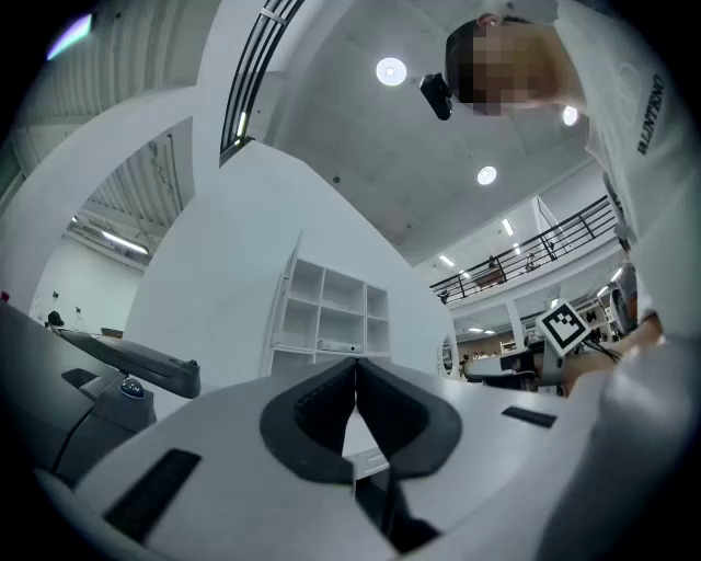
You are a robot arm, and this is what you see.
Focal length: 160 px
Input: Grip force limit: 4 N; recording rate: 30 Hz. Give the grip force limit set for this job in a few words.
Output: 4 N
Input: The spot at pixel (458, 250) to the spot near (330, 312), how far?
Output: 6.54 metres
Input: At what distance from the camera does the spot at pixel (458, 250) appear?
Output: 5.92 metres
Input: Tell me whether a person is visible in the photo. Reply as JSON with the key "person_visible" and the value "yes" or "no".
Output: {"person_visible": "yes"}
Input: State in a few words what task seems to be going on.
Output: operating or demonstrating with a hand-held gripper
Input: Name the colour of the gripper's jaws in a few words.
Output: black
